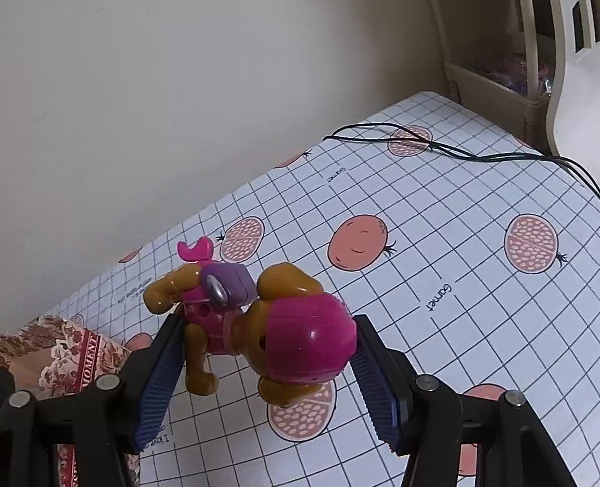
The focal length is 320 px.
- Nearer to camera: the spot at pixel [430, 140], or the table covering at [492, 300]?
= table covering at [492, 300]
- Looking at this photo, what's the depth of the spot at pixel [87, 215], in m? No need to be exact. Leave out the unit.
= 0.41
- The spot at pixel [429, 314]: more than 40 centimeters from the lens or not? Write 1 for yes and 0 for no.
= 0
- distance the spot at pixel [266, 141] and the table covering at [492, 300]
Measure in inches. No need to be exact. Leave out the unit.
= 16
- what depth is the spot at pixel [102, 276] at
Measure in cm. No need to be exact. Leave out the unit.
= 46
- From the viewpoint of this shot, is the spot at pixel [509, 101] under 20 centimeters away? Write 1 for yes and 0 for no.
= 0
